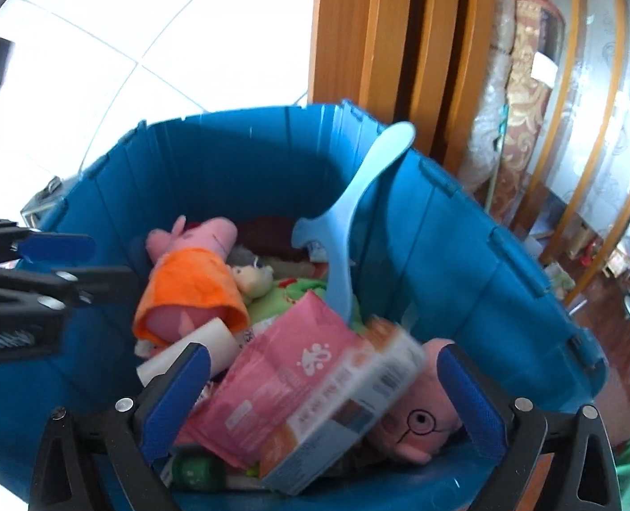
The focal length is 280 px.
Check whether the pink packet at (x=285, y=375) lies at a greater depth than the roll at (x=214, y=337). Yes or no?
no
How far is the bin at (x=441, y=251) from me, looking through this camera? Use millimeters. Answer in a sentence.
From the viewpoint of this photo, the bin at (x=441, y=251) is 225 millimeters away.
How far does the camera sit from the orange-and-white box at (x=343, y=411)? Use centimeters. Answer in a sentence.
The orange-and-white box at (x=343, y=411) is at a depth of 13.8 centimeters.
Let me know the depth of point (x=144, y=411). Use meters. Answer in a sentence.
In camera coordinates, point (x=144, y=411) has a depth of 0.061 meters.
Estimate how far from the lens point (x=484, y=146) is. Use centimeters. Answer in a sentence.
From the viewpoint of this photo, point (x=484, y=146) is 66.7 centimeters away.
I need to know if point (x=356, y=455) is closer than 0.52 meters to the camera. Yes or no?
yes
